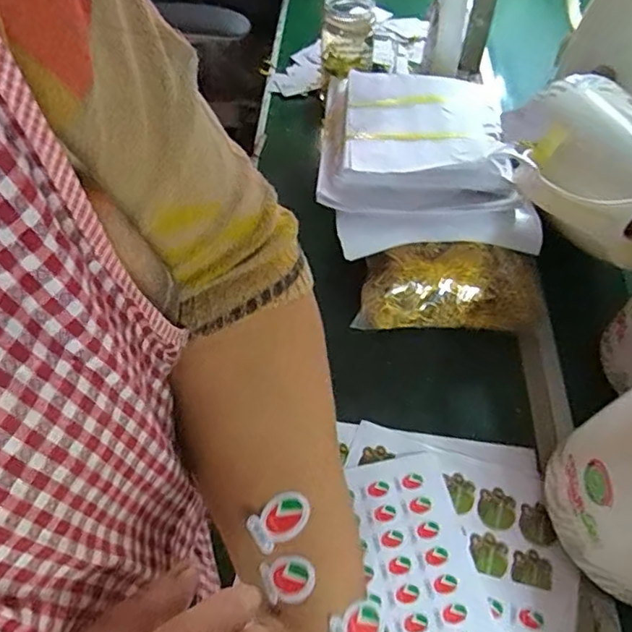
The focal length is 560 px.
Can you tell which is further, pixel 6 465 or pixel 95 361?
pixel 95 361

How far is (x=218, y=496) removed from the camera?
28.9 centimetres

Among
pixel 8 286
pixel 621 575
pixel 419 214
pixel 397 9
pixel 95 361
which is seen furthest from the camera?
pixel 397 9

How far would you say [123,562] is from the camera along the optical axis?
9.73 inches

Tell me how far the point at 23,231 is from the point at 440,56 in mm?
909

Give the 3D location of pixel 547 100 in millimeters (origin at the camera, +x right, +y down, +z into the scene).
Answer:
(274, -255, 656)

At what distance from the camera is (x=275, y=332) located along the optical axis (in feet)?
0.983

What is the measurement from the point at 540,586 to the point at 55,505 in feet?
1.396

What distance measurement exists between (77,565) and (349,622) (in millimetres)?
121

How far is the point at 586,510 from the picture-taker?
44.6 centimetres

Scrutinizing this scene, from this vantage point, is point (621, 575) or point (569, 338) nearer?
point (621, 575)

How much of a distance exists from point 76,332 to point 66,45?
0.097 m

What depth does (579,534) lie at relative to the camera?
18.12 inches

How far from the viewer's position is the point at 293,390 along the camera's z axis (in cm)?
29.6

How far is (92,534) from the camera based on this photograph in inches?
9.02

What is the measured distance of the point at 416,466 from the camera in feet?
1.763

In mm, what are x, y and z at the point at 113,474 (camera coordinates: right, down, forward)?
(-81, 63, 229)

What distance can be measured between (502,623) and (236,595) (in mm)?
313

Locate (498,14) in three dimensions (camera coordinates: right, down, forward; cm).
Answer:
(34.1, -56.3, 103.4)

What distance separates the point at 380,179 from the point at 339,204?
0.053 metres

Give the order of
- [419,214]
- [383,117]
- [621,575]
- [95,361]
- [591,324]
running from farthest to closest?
1. [591,324]
2. [383,117]
3. [419,214]
4. [621,575]
5. [95,361]

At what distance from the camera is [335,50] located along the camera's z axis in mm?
855

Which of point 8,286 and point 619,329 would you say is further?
point 619,329
